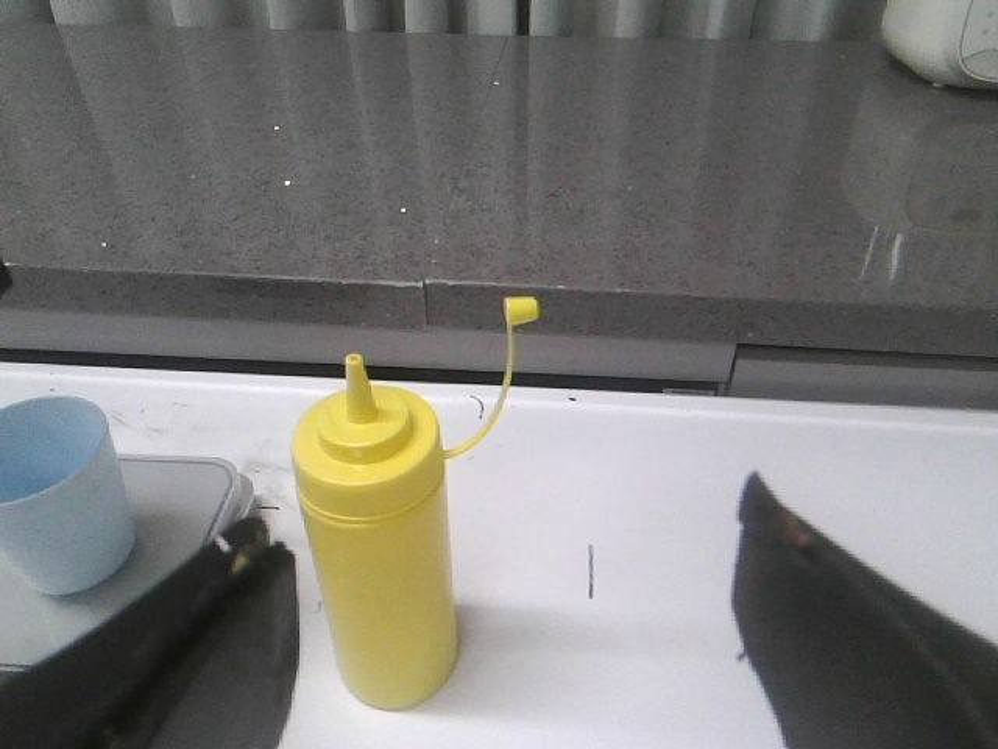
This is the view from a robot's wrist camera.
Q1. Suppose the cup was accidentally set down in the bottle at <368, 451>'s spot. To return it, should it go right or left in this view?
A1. Left

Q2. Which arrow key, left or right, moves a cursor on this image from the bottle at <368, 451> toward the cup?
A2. Left

